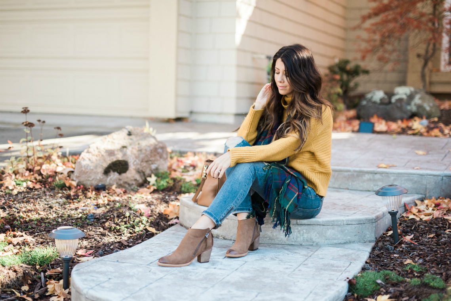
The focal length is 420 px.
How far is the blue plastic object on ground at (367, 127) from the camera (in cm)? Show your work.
Edges: (359, 127), (373, 127)
Actual size: about 22.1 cm
Size in the image = 373 - 359 = 14 px
Depth = focal length * actual size / size in the image = 420 * 22.1 / 14 = 663.0 cm
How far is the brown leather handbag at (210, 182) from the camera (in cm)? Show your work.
Edges: (213, 160), (198, 204)
Actual size: about 29.3 cm
Size in the image = sqrt((213 - 198)^2 + (204 - 160)^2) = 46 px
Depth = focal length * actual size / size in the image = 420 * 29.3 / 46 = 267.5 cm
